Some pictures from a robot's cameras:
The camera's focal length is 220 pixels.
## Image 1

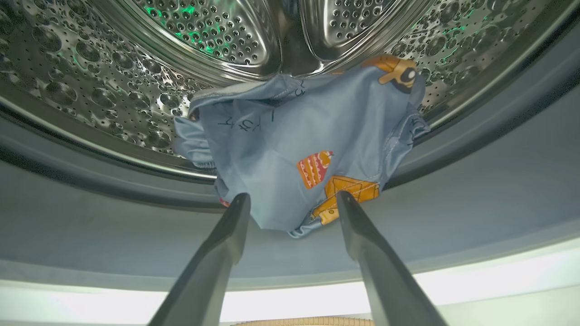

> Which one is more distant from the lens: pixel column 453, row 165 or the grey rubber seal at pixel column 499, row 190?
pixel column 453, row 165
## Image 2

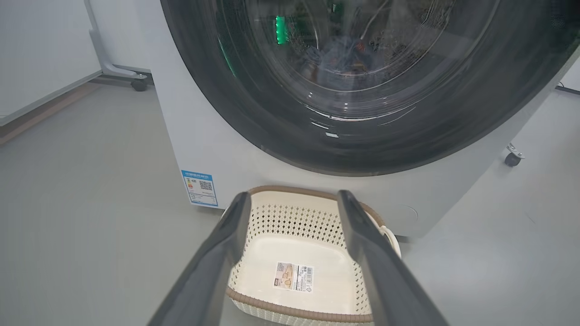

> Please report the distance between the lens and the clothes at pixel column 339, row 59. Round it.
approx. 37 cm
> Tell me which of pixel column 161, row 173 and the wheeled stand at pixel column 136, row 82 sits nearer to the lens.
pixel column 161, row 173
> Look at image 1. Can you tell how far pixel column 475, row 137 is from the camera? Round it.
approx. 15 cm
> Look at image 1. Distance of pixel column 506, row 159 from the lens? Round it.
approx. 13 cm
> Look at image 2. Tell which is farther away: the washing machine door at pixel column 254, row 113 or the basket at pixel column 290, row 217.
the basket
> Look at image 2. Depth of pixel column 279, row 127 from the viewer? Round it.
approx. 31 cm
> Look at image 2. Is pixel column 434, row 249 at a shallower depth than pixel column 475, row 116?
nope
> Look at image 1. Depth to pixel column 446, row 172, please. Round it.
approx. 15 cm
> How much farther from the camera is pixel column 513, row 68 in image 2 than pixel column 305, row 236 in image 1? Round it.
7 cm
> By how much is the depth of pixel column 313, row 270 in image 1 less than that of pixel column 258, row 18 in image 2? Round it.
12 cm
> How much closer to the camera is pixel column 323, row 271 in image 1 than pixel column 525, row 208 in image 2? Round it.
52 cm
